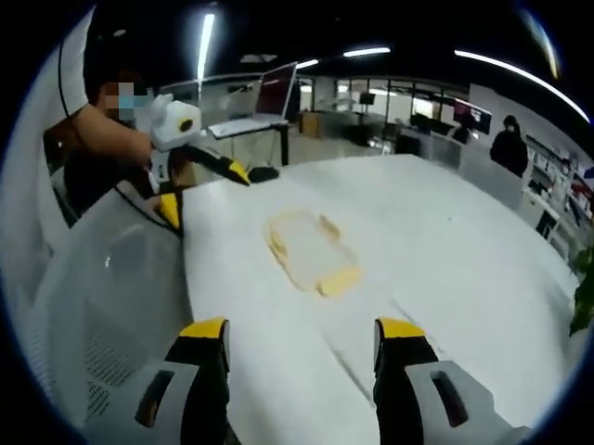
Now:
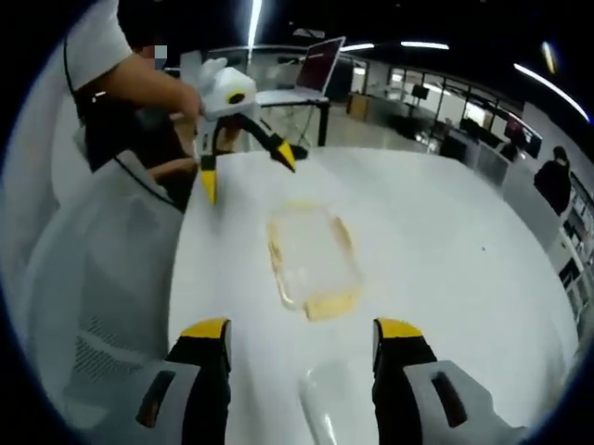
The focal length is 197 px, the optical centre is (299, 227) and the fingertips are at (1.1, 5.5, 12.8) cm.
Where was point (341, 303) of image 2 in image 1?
[347, 280]
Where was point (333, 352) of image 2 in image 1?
[348, 319]
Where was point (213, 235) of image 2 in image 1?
[215, 246]
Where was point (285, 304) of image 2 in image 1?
[298, 288]
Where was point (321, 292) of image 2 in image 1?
[326, 275]
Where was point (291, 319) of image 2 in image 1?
[306, 298]
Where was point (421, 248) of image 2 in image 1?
[398, 230]
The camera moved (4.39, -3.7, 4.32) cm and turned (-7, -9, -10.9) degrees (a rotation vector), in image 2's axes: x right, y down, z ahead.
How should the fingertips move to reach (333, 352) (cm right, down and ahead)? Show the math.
Same point in image 1: (348, 319)
Lens distortion: too large to triangulate
Estimated depth ≈ 17.7 cm
Right of the camera ≈ 3.6 cm
Down from the camera ≈ 13.3 cm
Offset = (right, down, depth) - fingertips = (3.6, 13.3, 17.7) - (1.1, 5.5, 12.8) = (2.5, 7.8, 4.9) cm
Between the fingers? no
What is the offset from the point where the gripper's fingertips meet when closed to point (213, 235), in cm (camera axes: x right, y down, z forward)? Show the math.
Same point in image 1: (215, 246)
Lens distortion: small
With the camera's turn undone = (215, 246) rotated by (7, 9, 10.9) degrees = (250, 209)
Parallax in x = 250 - 213 = 37 px
Pixels from centre = 250 - 299 = -49 px
Depth = (focal length * move right - pixels from centre * move ahead) / parallax = (197 * 4.39 - (-49) * 4.32) / 37 = (864.83 - (-211.68)) / 37 = 1076.51 / 37 = 29.1 cm
Right of the camera ≈ -13.9 cm
Down from the camera ≈ 1.1 cm
Offset = (right, down, depth) - fingertips = (-13.9, 1.1, 29.1) - (1.1, 5.5, 12.8) = (-15.0, -4.4, 16.3) cm
Between the fingers? no
